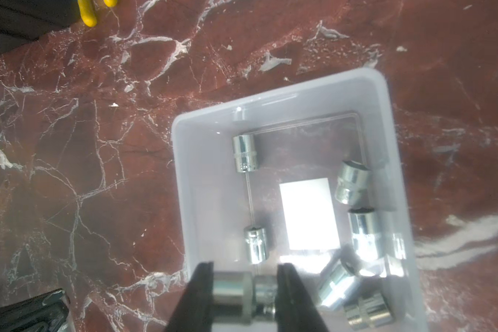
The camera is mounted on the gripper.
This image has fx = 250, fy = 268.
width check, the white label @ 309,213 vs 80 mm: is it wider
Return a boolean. false
